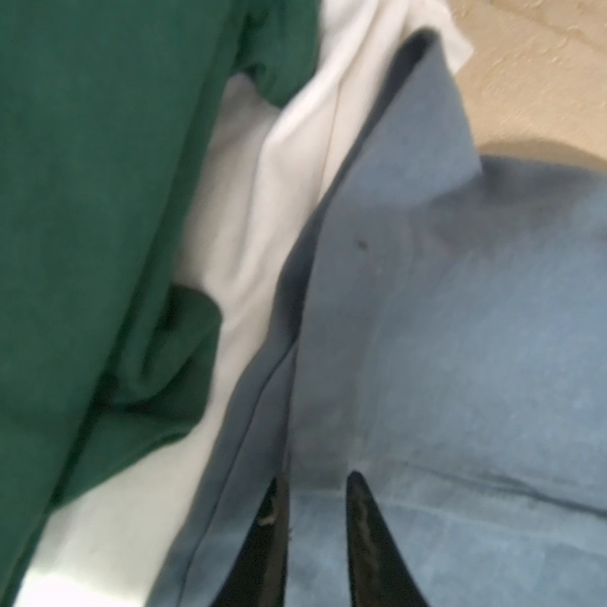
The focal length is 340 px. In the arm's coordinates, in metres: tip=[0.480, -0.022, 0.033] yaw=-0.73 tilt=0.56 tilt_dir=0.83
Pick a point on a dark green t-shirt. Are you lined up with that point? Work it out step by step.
Dark green t-shirt: at (34, 115)
Spot straight below the gripper: (315, 475)
Error right in the picture ~ -0.058 m
Error up in the picture ~ 0.083 m
Picture right, in the arm's axes = (cos(yaw), sin(yaw)) = (cos(-0.73), sin(-0.73)) = (0.745, -0.667)
Picture up, in the arm's axes = (-sin(yaw), cos(yaw)) = (0.667, 0.745)
Move = error right * picture right + error up * picture up = -0.058 * (0.745, -0.667) + 0.083 * (0.667, 0.745) = (0.012, 0.101) m
Goal = tip + move = (0.480, -0.022) + (0.012, 0.101) = (0.492, 0.079) m
Distance to move = sqrt(0.012**2 + 0.101**2) = 0.102 m
Lined up (within 0.02 m)? 0.102 >= 0.02, so no
